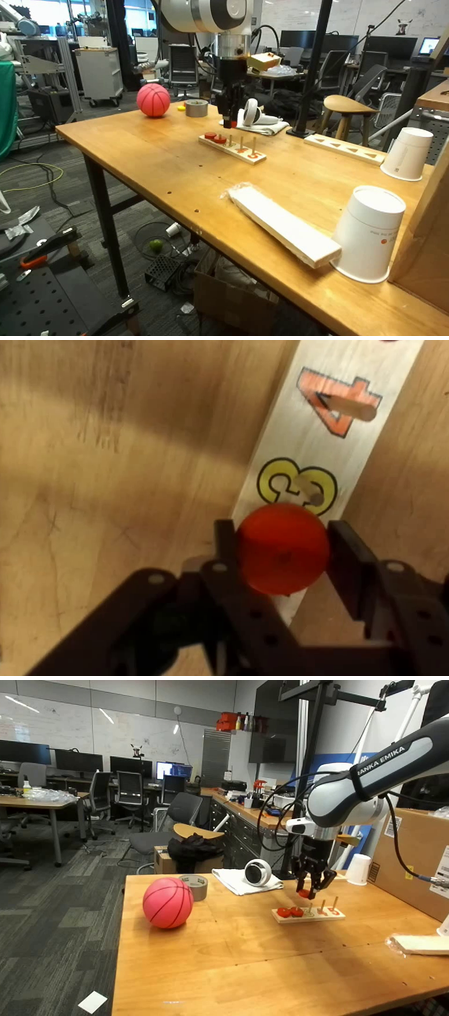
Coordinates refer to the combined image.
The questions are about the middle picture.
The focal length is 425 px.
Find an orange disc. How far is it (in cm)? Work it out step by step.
Location: (283, 548)
Edges: (281, 503), (285, 595)
Size in pixels = √((285 - 281)² + (595 - 503)²) = 92 px
True size ≈ 3.6 cm
Distance from the camera = focal length × true size / size in pixels = 425 × 3.6 / 92 = 16.6 cm
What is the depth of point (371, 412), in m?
0.205
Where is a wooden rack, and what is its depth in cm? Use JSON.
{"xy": [296, 443], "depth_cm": 21.5}
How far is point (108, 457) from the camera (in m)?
0.223
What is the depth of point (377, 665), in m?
0.089
